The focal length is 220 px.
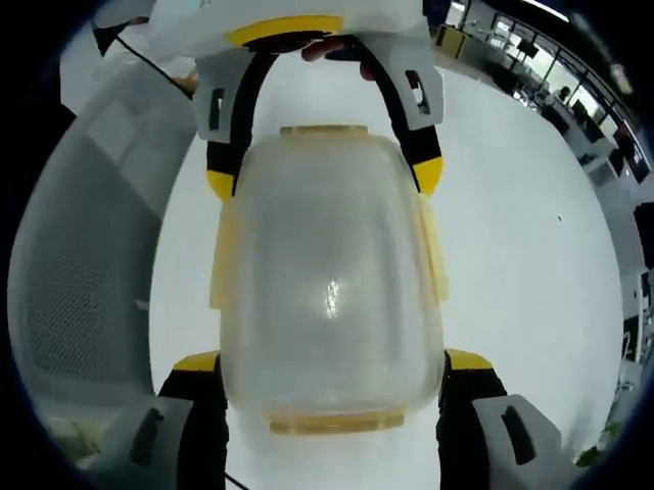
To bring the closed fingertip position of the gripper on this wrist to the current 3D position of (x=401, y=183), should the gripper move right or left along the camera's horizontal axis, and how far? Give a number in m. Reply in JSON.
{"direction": "right", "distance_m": 0.033}

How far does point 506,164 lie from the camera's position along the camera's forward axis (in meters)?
0.237

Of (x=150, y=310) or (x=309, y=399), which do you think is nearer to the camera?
(x=309, y=399)

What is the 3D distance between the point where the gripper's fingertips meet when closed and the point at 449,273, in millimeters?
113

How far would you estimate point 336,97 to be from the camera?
0.264 metres

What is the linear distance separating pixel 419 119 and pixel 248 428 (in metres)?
0.244

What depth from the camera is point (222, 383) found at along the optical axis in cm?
7.9

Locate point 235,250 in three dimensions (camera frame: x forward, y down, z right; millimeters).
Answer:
(110, -1, -51)

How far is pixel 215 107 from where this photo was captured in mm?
93

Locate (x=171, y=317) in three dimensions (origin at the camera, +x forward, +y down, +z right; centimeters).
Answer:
(15.7, 6.2, -14.9)

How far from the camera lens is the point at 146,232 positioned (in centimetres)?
19.3

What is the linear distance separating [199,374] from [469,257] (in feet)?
0.742

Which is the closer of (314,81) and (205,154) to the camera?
(205,154)

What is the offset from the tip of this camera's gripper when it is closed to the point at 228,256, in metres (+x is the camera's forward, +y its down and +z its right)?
(-0.020, -0.053, -0.066)

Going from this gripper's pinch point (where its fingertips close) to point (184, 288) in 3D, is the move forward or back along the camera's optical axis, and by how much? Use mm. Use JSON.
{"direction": "forward", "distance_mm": 39}

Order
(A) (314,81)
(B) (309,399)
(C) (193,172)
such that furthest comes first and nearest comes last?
(A) (314,81) > (C) (193,172) > (B) (309,399)

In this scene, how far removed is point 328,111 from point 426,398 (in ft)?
1.044

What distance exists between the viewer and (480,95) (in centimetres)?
33.4

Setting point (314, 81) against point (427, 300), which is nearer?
point (427, 300)

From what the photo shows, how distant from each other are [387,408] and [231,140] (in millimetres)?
174

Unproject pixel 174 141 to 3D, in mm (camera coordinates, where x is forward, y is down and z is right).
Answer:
(226, -163, -229)

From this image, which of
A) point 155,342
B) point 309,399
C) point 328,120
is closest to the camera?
point 309,399

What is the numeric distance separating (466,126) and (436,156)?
0.274 meters

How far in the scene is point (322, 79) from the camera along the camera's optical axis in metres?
0.290

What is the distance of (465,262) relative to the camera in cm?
17.9

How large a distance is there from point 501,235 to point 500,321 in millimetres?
97

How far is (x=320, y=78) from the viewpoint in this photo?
29.2 cm
